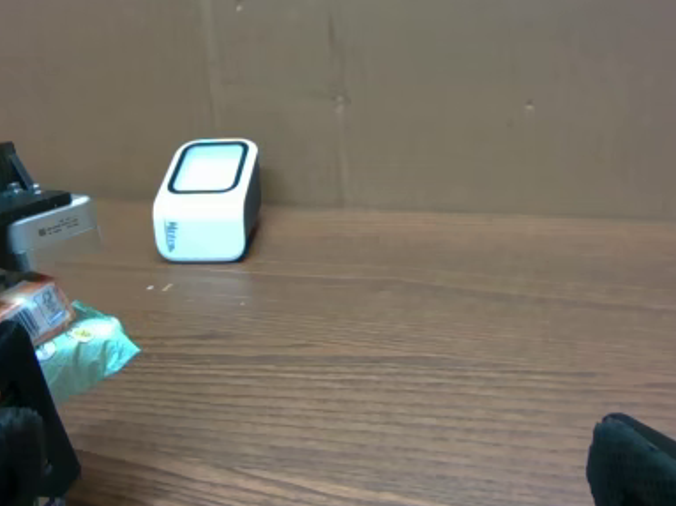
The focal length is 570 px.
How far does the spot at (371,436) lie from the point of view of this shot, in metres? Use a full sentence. The image puts the spot at (371,436) at a depth of 0.347 metres.
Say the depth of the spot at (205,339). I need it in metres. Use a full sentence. The distance from the camera to the spot at (205,339) is 0.442 metres.
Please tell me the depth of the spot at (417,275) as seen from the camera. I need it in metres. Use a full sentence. In this image, the depth of the spot at (417,275) is roughly 0.514 metres.
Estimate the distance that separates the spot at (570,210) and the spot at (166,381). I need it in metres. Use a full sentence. The segment joining the spot at (570,210) and the spot at (166,381) has a length of 0.441 metres.
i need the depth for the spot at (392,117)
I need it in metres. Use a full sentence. Looking through the camera, the spot at (392,117) is about 0.606 metres away.
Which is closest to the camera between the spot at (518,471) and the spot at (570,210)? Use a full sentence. Of the spot at (518,471) and the spot at (570,210), nearest the camera position is the spot at (518,471).
